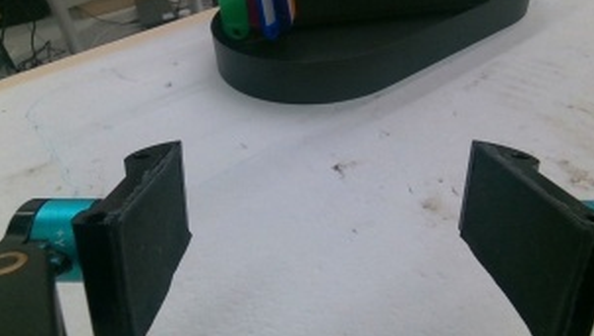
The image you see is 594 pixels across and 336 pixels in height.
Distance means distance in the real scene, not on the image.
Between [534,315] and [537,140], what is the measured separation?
0.585ft

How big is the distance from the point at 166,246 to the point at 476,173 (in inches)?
3.04

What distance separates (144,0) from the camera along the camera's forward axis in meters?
2.20

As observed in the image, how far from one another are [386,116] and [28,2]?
2.52m

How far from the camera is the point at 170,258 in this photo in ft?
0.31

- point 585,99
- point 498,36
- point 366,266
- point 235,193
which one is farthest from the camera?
point 498,36

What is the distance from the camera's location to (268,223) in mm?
202

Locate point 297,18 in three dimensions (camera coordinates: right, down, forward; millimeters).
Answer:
(1, -123, 349)

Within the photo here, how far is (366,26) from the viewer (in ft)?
1.18

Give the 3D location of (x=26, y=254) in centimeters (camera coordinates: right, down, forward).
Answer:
(-4.4, 1.4, 6.8)

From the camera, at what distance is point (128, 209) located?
75 mm

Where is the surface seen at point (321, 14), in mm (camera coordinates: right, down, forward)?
(20, -126, 350)

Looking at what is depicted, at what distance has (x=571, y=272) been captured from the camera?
0.07 metres

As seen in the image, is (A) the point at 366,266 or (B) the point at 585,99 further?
(B) the point at 585,99

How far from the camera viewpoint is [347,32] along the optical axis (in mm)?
355

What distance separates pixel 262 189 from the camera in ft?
0.72

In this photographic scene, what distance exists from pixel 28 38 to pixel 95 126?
2.19m

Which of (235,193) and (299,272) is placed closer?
(299,272)

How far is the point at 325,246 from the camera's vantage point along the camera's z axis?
18.9cm

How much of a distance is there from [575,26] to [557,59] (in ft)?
0.21

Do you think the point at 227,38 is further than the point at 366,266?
Yes

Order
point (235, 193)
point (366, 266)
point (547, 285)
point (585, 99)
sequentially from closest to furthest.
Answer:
point (547, 285) → point (366, 266) → point (235, 193) → point (585, 99)
